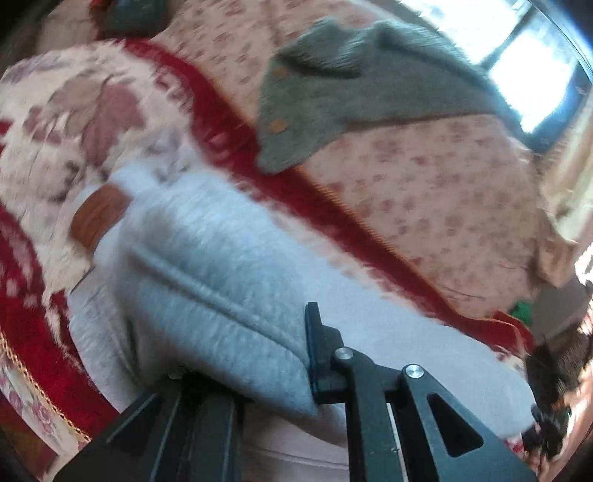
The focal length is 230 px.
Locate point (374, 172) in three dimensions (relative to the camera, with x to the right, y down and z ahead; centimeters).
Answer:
(16.4, -16.0, 43.6)

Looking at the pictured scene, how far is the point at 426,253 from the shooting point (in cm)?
48.5

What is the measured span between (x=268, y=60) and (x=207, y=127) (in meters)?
0.207

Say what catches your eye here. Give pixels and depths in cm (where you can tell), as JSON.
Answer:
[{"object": "floral sheet", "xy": [426, 193], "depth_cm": 45.4}, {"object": "bright window", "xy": [519, 56]}]

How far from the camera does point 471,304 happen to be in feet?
1.779

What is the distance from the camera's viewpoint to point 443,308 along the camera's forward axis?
0.520 m

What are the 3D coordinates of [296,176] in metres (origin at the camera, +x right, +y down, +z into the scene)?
(0.003, -0.138, 0.416)

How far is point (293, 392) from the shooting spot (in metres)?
0.066

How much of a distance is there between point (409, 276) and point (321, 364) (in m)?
0.481

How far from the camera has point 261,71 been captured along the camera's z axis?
1.181ft

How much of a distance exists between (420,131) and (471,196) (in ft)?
0.742

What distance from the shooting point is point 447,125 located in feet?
1.309

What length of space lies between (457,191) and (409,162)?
16.1cm

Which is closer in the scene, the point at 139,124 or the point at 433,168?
the point at 139,124

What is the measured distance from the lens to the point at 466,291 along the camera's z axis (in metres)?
0.528

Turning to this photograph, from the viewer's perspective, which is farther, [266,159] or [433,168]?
[433,168]

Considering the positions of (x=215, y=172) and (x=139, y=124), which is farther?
(x=215, y=172)

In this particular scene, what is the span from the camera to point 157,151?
25.6 cm
